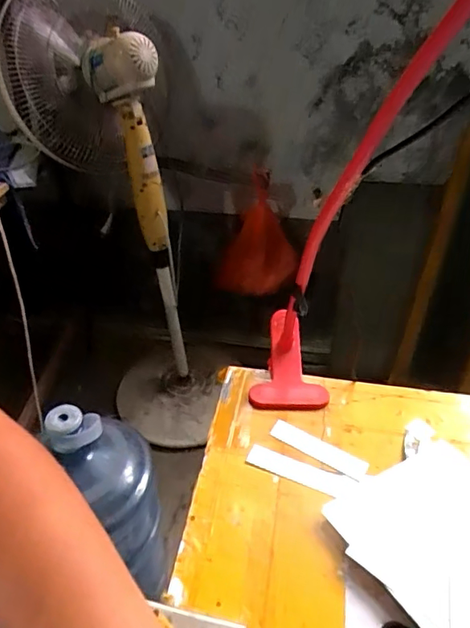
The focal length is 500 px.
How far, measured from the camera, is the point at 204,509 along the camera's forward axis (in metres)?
0.388

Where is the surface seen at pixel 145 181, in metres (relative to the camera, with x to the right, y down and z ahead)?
(-0.204, -0.301, 1.115)

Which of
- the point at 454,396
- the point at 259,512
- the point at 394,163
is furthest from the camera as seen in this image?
the point at 394,163

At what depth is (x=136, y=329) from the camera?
1600 millimetres

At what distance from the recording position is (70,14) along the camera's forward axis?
3.376 ft

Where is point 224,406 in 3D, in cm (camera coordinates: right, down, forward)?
(-1.0, 8.5, 47.5)

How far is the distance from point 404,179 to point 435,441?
1008mm

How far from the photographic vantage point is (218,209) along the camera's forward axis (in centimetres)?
143.4

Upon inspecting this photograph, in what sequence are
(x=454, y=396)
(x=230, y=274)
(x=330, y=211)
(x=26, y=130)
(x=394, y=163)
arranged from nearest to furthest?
(x=330, y=211) → (x=454, y=396) → (x=26, y=130) → (x=394, y=163) → (x=230, y=274)

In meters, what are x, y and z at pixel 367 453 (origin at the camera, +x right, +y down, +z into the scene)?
(0.111, 0.116, 0.432)

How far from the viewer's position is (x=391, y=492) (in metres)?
0.396

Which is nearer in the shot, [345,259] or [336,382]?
[336,382]

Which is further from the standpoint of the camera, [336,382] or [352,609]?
[336,382]

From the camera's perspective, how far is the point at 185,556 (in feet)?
1.178

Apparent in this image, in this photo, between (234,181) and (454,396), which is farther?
(234,181)

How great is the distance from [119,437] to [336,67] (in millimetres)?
976

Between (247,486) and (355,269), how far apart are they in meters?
1.384

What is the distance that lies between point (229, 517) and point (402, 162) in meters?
1.090

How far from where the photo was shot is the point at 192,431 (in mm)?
1325

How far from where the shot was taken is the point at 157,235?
1.180m

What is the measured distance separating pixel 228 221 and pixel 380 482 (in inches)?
44.19

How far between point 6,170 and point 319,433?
2.843 ft

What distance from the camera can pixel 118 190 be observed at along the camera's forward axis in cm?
132.4
